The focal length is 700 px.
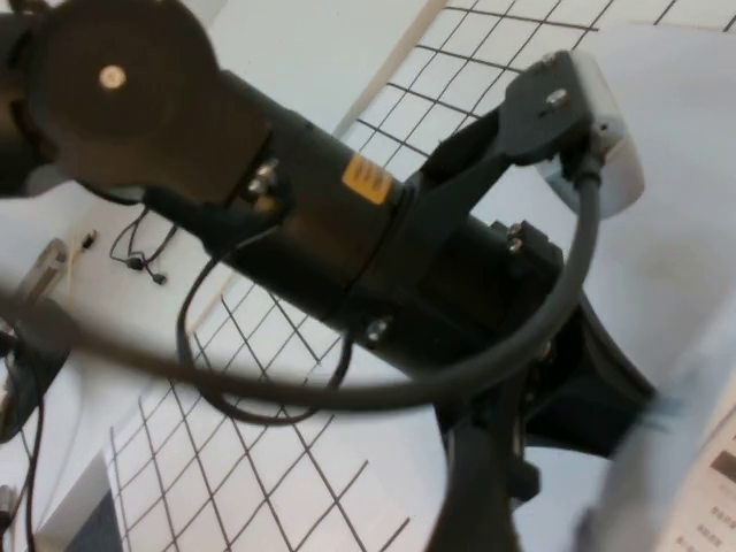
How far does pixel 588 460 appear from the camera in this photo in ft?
0.940

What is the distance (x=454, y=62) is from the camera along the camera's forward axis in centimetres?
56.5

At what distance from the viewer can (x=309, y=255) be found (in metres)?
0.219

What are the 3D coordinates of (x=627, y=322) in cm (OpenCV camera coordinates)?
(12.5, 1.5, 33.4)

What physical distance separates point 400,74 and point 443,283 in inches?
17.20

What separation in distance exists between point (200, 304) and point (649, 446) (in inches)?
18.21

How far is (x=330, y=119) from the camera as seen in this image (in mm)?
666

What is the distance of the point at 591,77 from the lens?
0.214 metres

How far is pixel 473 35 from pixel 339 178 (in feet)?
1.306

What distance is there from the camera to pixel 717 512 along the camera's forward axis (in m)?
0.249

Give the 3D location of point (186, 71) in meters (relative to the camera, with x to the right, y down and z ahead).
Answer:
(-0.052, -0.064, 0.204)

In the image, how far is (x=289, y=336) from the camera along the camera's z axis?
1.722 ft

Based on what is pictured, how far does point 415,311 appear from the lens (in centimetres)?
22.5

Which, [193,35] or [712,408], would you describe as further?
[712,408]

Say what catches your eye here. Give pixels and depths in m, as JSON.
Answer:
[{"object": "pale blurred strip", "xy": [644, 461], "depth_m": 0.274}]

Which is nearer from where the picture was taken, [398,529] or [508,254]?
[508,254]

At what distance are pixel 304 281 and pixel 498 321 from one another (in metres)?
0.066

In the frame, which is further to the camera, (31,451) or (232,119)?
(31,451)
